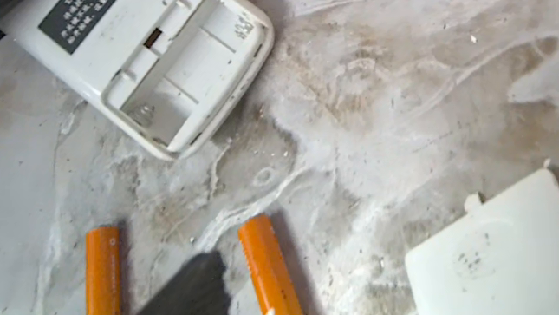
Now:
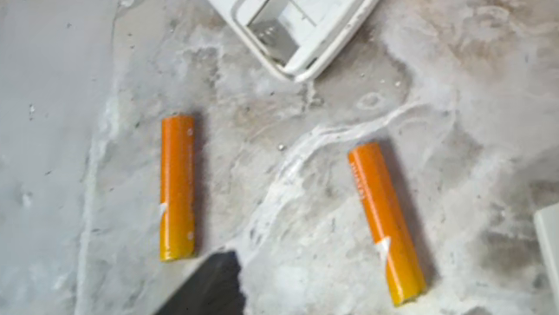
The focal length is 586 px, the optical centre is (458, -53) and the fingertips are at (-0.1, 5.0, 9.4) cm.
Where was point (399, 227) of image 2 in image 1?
[285, 297]
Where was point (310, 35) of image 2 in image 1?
[192, 112]
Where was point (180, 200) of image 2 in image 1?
[104, 310]
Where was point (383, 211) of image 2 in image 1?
[269, 283]
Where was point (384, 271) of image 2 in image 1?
out of view
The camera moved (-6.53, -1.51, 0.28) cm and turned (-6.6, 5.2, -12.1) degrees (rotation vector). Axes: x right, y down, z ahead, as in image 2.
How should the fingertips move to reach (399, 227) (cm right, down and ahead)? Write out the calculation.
Same point in image 1: (285, 297)
Lens distortion: small
Corrected for the turn = (285, 297) rotated by (6.6, -5.2, 12.1) degrees = (175, 174)
Parallax in x = 175 - 399 = -224 px
Pixels from centre = 175 - 458 = -283 px
Depth = (focal length * move right - pixels from centre * move ahead) / parallax = (586 * (-6.53) - (-283) * 0.28) / (-224) = (-3826.58 - (-79.24)) / (-224) = -3747.34 / (-224) = 16.7 cm
Right of the camera ~ -1.7 cm
Down from the camera ~ 7.5 cm
Offset = (right, down, depth) - fingertips = (-1.7, 7.5, 16.7) - (-0.1, 5.0, 9.4) = (-1.6, 2.5, 7.3) cm
Is that point where the fingertips would close? no
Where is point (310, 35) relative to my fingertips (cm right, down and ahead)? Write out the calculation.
Same point in image 1: (192, 112)
Lens distortion: small
Corrected for the turn = (192, 112) rotated by (6.6, -5.2, 12.1) degrees = (109, -18)
Parallax in x = 109 - 310 = -201 px
Pixels from centre = 109 - 458 = -349 px
Depth = (focal length * move right - pixels from centre * move ahead) / parallax = (586 * (-6.53) - (-349) * 0.28) / (-201) = (-3826.58 - (-97.72)) / (-201) = -3728.86 / (-201) = 18.6 cm
Right of the camera ~ -4.7 cm
Down from the camera ~ 2.6 cm
Offset = (right, down, depth) - fingertips = (-4.7, 2.6, 18.6) - (-0.1, 5.0, 9.4) = (-4.6, -2.4, 9.2) cm
Is that point where the fingertips would close? no
